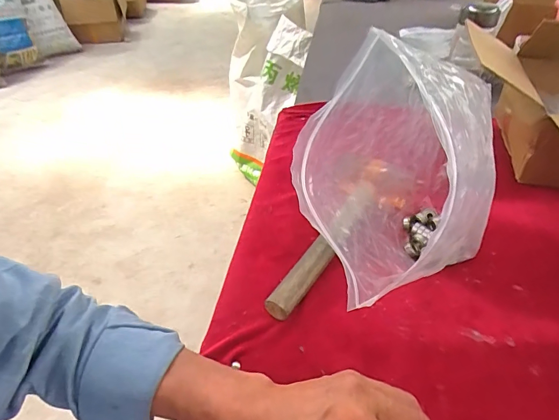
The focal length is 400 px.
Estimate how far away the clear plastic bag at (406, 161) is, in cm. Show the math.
Endpoints: (372, 26), (370, 305)
Actual span ~ 27.0 cm
Span in the image = sqrt((372 - 370)**2 + (305 - 26)**2) = 279 px
Depth = focal length * actual span / span in the image = 400 * 27.0 / 279 = 38.7 cm
